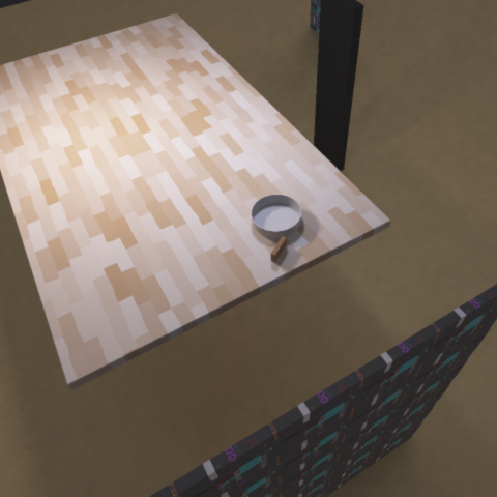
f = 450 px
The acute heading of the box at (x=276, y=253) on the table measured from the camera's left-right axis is 60 deg.
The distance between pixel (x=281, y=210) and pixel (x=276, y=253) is 7 in.
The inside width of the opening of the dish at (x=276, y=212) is 5 in.
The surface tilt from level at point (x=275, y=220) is 0 deg.
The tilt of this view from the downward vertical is 38 deg.
